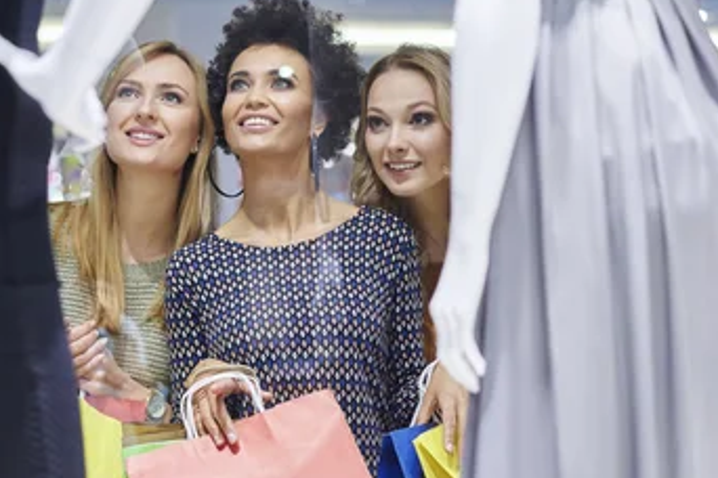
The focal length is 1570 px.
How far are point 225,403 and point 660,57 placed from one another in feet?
3.65

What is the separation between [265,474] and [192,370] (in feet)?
1.10

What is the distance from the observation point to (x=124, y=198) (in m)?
3.05

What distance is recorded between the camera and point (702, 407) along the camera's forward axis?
2.13 m

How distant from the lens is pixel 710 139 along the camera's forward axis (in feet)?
7.07

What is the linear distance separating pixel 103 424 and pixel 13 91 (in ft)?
3.11

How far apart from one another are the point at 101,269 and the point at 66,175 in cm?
19

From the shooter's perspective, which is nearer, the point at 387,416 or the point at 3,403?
the point at 3,403

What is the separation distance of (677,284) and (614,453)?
245mm

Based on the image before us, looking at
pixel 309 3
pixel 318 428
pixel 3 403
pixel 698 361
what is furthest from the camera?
pixel 309 3

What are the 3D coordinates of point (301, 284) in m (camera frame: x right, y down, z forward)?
(-0.11, 0.08, 2.94)

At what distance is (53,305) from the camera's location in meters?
1.81

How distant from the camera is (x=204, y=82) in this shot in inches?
122

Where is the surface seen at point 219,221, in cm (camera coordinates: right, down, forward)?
(-28, -4, 314)

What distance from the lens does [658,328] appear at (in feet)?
7.06

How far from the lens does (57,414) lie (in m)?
1.79

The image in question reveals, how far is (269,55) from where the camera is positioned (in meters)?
3.11

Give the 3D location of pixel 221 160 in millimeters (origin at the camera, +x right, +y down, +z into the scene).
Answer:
(-276, -158, 3143)

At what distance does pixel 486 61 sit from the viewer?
205 cm

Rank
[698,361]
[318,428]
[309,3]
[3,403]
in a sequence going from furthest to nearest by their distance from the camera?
[309,3]
[318,428]
[698,361]
[3,403]

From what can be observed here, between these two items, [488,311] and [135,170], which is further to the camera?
[135,170]

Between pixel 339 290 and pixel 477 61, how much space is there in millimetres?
965

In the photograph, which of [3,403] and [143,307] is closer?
[3,403]
